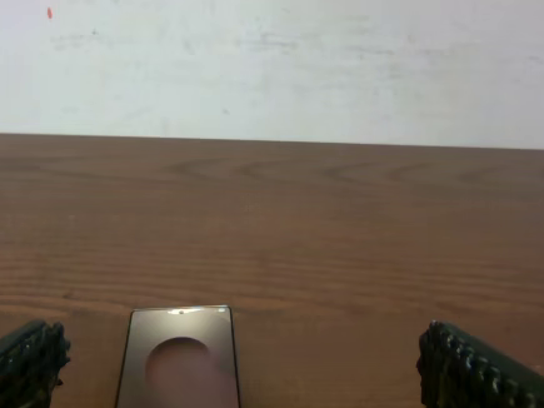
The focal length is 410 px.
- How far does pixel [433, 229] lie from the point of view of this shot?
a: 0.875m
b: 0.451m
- b
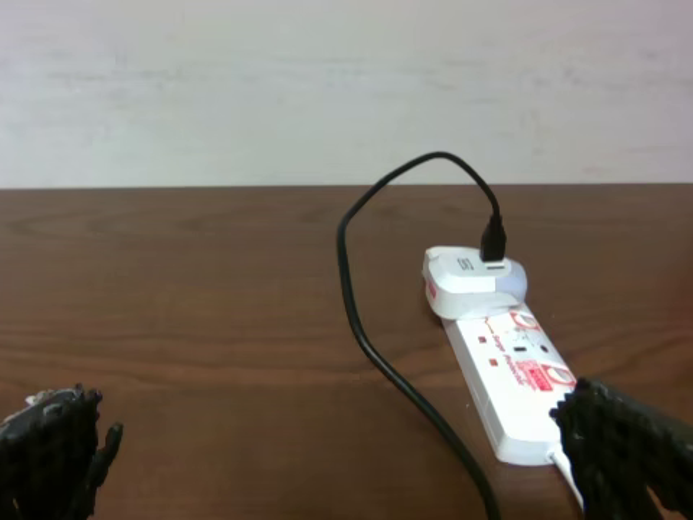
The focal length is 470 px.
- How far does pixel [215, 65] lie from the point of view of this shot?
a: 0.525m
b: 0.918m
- a
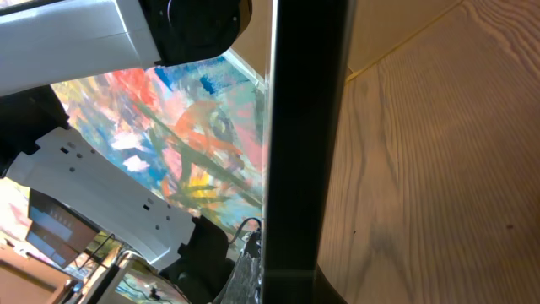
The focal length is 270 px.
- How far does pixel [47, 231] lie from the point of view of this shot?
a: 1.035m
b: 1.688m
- b
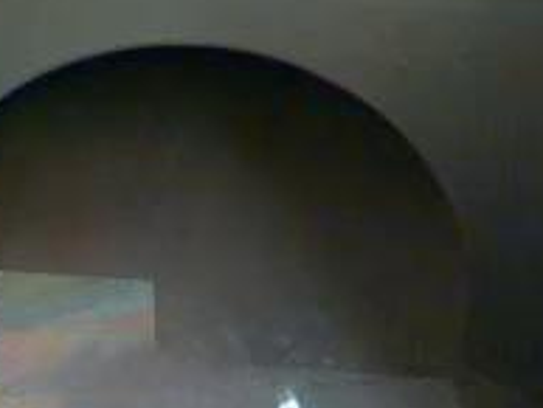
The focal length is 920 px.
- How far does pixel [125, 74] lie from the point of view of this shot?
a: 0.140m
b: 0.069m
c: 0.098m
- b
